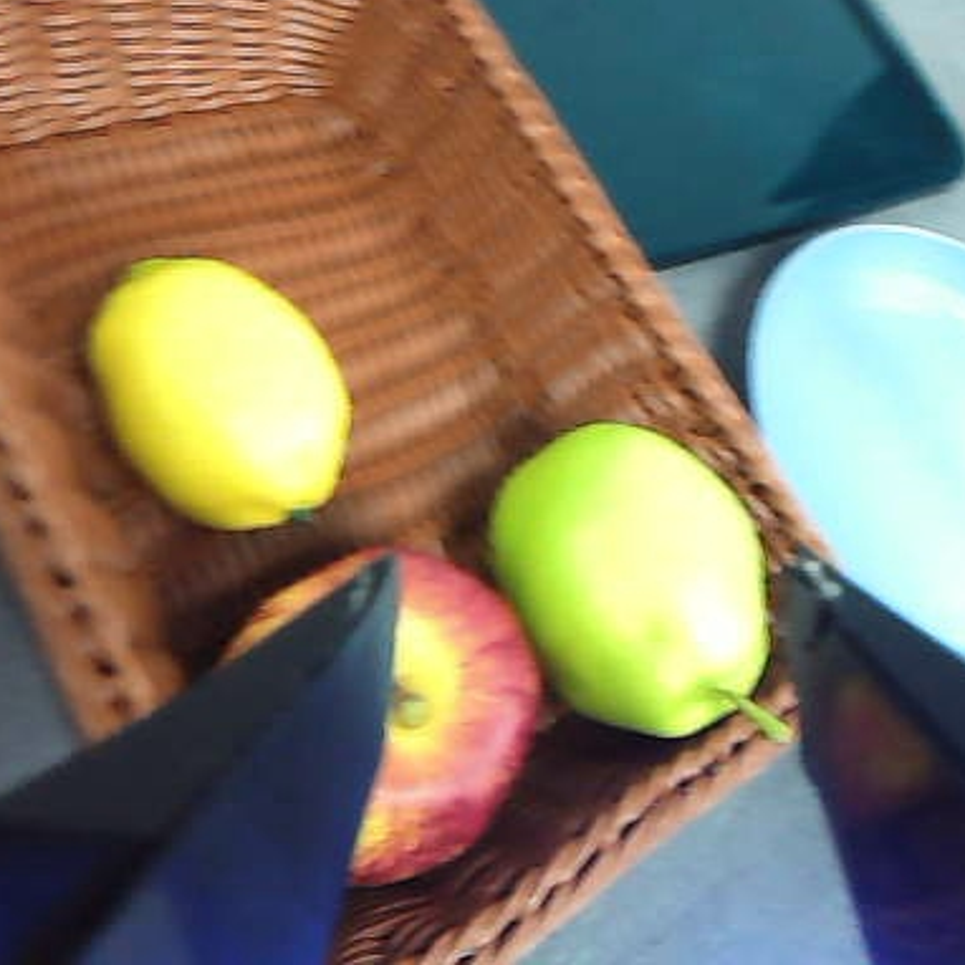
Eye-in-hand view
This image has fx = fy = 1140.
With the camera unmoved, the horizontal direction the wicker basket at pixel [276, 92] must move in to be centred is right.
the on-screen vertical direction for getting the wicker basket at pixel [276, 92] to the lemon is down
